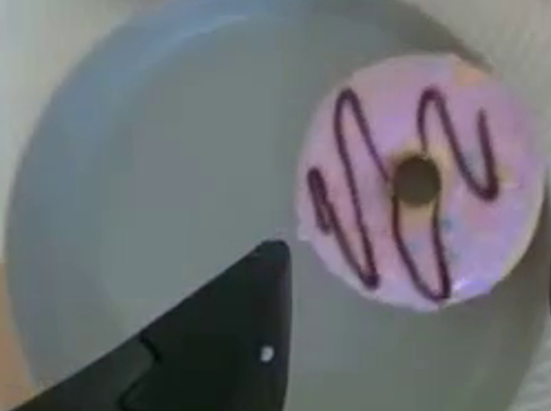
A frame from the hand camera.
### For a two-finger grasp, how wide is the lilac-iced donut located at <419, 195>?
0.06 m

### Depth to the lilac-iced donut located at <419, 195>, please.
0.18 m

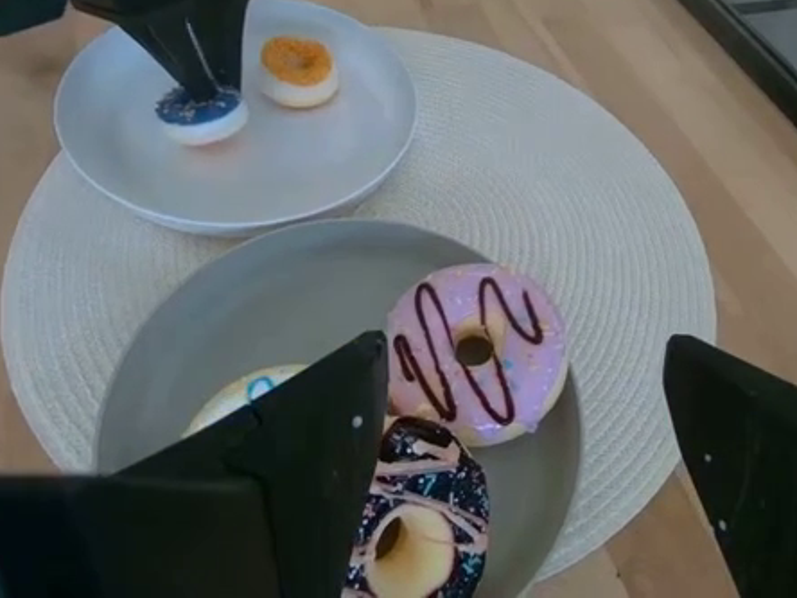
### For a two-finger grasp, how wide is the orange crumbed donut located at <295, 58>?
0.04 m

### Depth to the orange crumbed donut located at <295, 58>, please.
0.35 m

